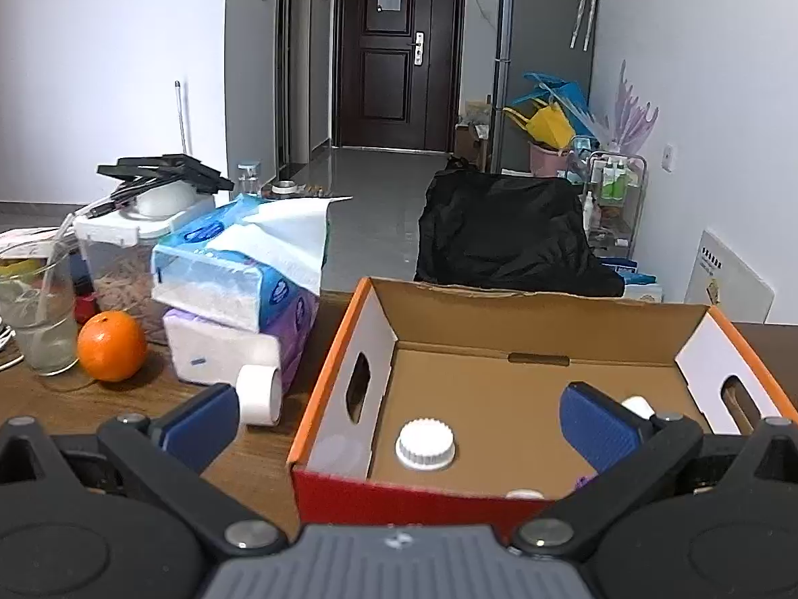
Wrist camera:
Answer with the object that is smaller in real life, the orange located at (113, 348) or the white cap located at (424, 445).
white cap

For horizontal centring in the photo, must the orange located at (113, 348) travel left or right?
right

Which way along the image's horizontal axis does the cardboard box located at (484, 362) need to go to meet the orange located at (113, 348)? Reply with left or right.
left

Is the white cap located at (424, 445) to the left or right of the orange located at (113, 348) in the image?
right

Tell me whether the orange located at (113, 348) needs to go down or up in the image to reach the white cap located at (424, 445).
down

